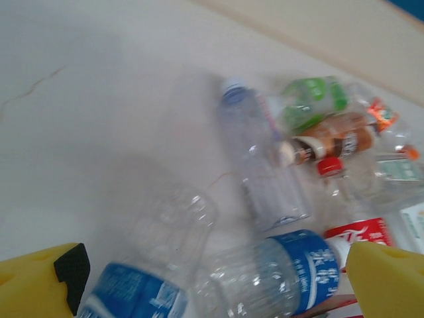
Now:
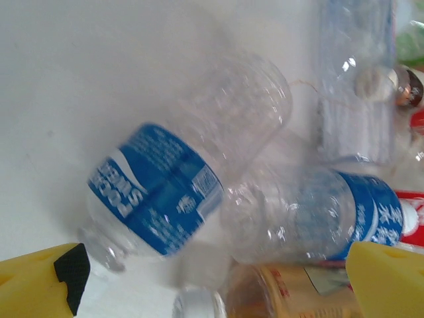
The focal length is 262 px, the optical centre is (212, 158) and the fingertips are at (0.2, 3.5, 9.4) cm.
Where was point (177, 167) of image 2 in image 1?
[141, 291]
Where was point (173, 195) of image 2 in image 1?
[143, 317]
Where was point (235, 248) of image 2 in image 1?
out of view
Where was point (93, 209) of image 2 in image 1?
out of view
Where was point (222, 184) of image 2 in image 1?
[183, 288]
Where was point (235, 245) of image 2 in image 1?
out of view
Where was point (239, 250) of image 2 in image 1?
out of view
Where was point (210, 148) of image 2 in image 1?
[163, 265]
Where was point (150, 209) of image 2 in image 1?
out of view
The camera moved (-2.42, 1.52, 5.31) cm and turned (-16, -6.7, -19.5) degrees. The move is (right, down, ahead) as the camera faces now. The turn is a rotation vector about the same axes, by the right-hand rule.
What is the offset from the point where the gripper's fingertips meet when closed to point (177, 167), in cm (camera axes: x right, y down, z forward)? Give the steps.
Match in image 1: (141, 291)
Lens distortion: small, but there's too little parallax to triangulate reliably
Depth ≈ 12.4 cm
Right of the camera = (x - centre x) * depth / focal length = (177 - 212) * 12.4 / 262 = -1.7 cm
Down from the camera = (y - centre y) * depth / focal length = (167 - 158) * 12.4 / 262 = 0.4 cm
Offset = (right, down, depth) - fingertips = (-1.7, 0.4, 12.4) - (0.2, 3.5, 9.4) = (-1.9, -3.1, 3.0) cm
Between the fingers? no
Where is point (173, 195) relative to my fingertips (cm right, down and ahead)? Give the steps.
Match in image 1: (143, 317)
Lens distortion: small, but there's too little parallax to triangulate reliably
Depth ≈ 12.2 cm
Right of the camera = (x - centre x) * depth / focal length = (173 - 212) * 12.2 / 262 = -1.8 cm
Down from the camera = (y - centre y) * depth / focal length = (195 - 158) * 12.2 / 262 = 1.7 cm
Offset = (right, down, depth) - fingertips = (-1.8, 1.7, 12.2) - (0.2, 3.5, 9.4) = (-2.0, -1.8, 2.8) cm
Between the fingers? no
